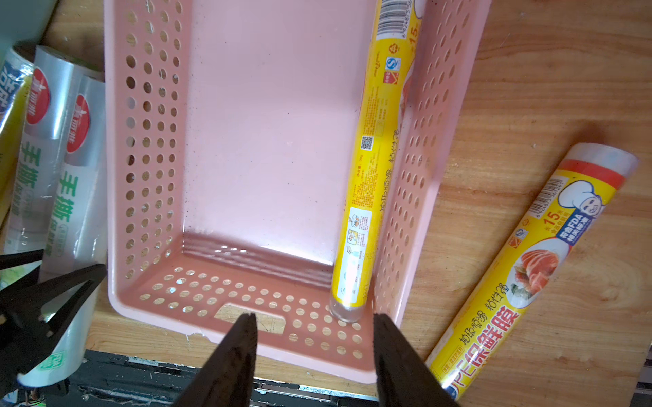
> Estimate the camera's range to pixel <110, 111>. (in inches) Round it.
7in
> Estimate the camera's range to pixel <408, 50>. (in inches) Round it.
7in
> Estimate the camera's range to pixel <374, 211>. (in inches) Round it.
8in
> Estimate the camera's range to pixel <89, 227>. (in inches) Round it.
9in
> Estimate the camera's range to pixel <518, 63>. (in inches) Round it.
8in
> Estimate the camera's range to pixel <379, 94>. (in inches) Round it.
7in
